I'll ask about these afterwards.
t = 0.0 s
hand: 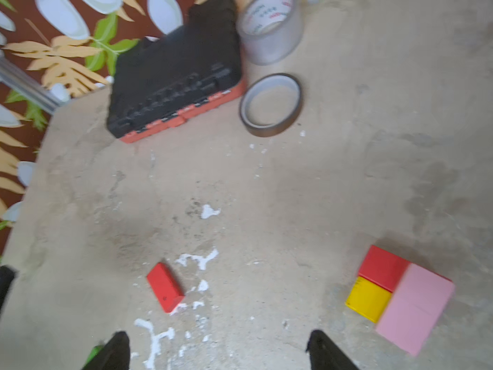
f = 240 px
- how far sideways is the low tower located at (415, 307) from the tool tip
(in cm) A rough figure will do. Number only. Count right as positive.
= +16
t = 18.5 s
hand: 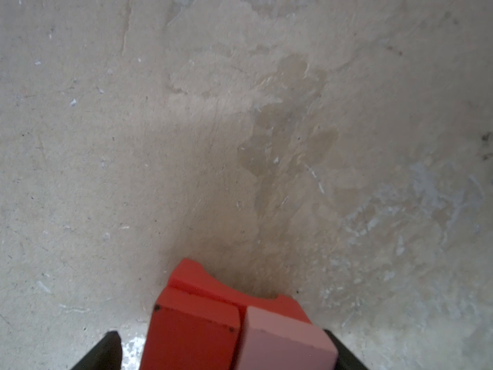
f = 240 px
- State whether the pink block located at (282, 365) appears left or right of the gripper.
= right
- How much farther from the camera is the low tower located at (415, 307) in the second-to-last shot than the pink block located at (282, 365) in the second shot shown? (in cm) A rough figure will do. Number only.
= 11
